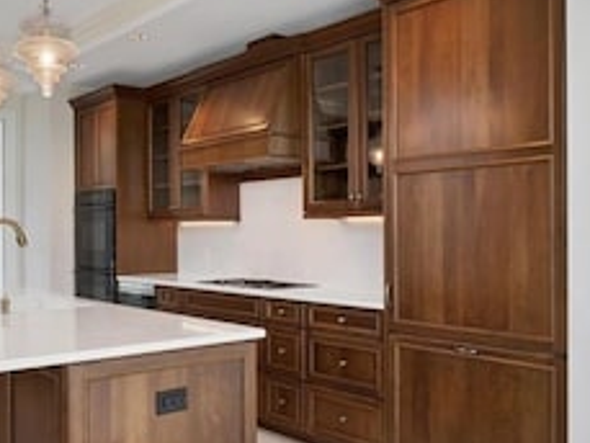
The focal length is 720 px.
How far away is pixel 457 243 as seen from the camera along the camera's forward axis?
333 cm

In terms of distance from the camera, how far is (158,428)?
7.88 feet

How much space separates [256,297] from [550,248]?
1.94m

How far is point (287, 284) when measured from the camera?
16.9ft

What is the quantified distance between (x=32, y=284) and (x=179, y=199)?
7.50 feet

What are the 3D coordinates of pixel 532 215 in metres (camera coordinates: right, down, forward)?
(0.95, -0.03, 3.06)

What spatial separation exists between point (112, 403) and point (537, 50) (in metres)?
2.16

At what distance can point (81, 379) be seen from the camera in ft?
7.20

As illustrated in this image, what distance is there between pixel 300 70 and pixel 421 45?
4.20ft

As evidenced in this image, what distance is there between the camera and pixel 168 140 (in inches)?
232

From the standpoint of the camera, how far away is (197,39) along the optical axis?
488 cm

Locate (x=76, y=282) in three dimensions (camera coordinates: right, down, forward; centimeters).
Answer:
(-210, 57, 667)

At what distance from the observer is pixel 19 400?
249cm

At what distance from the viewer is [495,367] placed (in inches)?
126

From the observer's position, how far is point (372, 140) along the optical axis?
4.17 meters

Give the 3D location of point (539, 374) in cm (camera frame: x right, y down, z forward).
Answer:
(97, 62, 304)

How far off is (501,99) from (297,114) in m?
1.73
